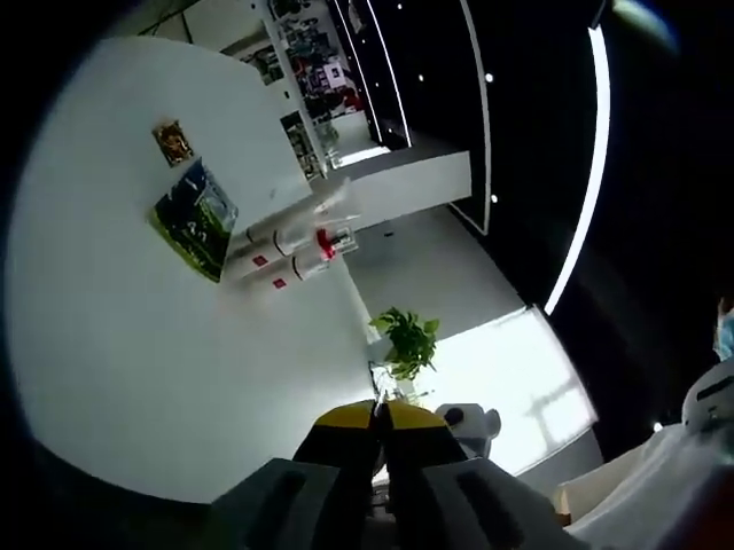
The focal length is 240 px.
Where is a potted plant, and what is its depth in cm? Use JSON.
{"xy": [411, 352], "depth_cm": 111.1}
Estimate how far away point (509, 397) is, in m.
2.069
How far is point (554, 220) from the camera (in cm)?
210.0
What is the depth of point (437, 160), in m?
2.550
